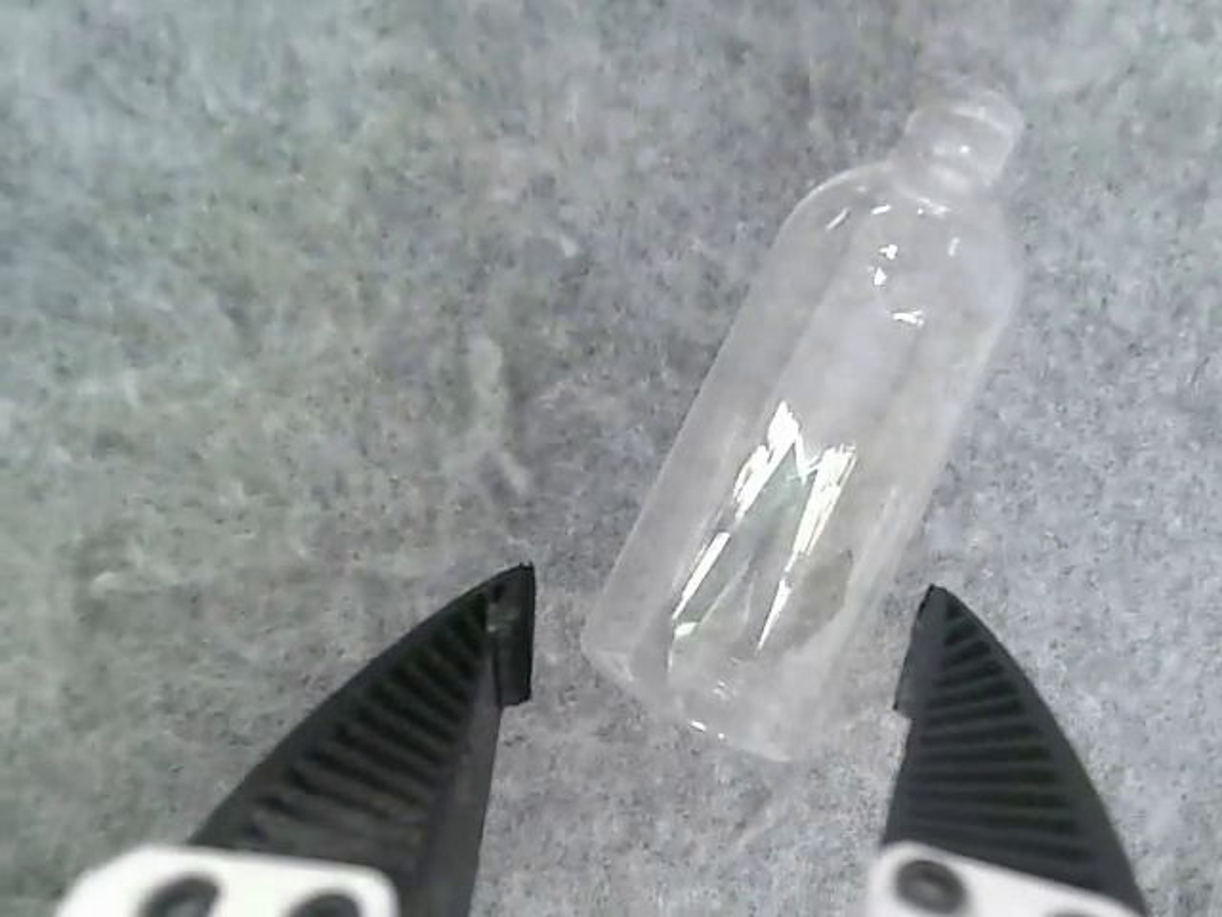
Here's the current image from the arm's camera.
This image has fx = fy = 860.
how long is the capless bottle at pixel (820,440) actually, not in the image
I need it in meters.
Roughly 0.140m
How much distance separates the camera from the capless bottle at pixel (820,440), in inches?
Roughly 6.8in
